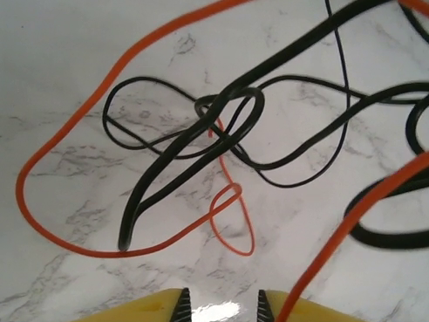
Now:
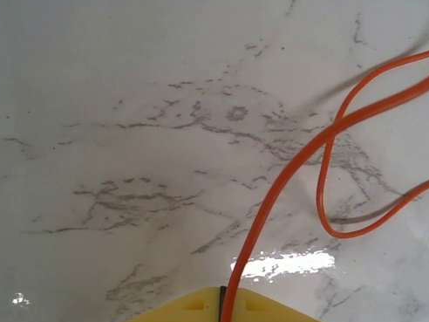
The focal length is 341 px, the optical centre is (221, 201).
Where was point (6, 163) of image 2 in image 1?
[10, 131]
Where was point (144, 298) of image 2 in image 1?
[90, 224]
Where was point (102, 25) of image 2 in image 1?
[71, 62]
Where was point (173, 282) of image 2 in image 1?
[109, 213]
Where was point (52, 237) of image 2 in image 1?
[34, 178]
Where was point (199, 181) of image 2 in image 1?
[124, 150]
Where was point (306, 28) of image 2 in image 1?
[179, 73]
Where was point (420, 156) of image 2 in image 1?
[250, 146]
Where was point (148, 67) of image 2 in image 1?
[95, 85]
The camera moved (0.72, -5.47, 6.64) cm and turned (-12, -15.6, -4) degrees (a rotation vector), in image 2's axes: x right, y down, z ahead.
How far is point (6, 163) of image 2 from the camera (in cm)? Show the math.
Match in image 1: (10, 131)
Lens distortion: small
With the camera's turn undone = (10, 131) rotated by (12, 15.6, 4) degrees = (120, 54)
Shift in x = 120 - 6 = 114 px
Pixels from centre = 120 - 221 = -101 px
Depth = (focal length * move right - pixels from centre * move ahead) / shift = (341 * 0.72 - (-101) * 6.64) / 114 = (245.52 - (-670.64)) / 114 = 916.16 / 114 = 8.0 cm
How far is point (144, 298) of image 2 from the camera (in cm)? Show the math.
Match in image 1: (90, 224)
Lens distortion: small
With the camera's turn undone = (90, 224) rotated by (12, 15.6, 4) degrees = (189, 147)
Shift in y = 147 - 298 = -151 px
Pixels from centre = 147 - 201 = -54 px
Depth = (focal length * move down - pixels from centre * move ahead) / shift = (341 * (-5.47) - (-54) * 6.64) / (-151) = (-1865.27 - (-358.56)) / (-151) = -1506.71 / (-151) = 10.0 cm
